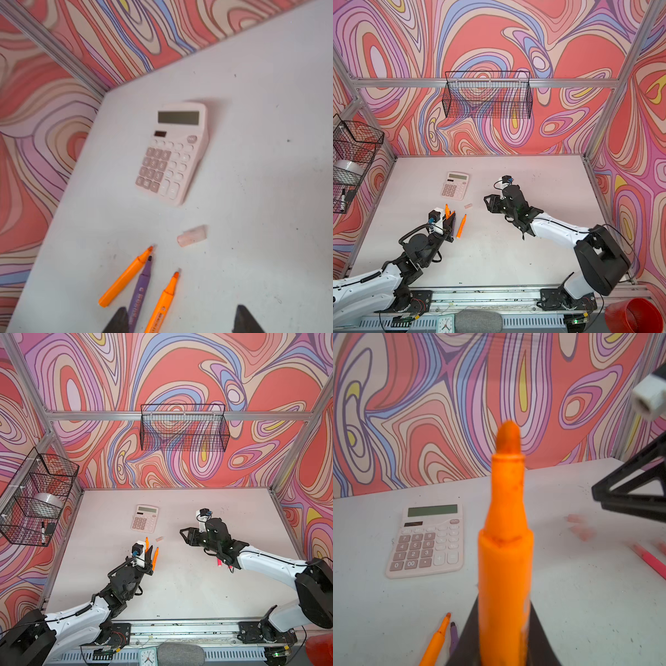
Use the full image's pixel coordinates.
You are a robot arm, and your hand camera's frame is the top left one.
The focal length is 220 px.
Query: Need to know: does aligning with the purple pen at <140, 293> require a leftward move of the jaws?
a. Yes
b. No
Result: a. Yes
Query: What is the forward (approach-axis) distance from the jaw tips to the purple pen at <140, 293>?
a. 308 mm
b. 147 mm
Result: b. 147 mm
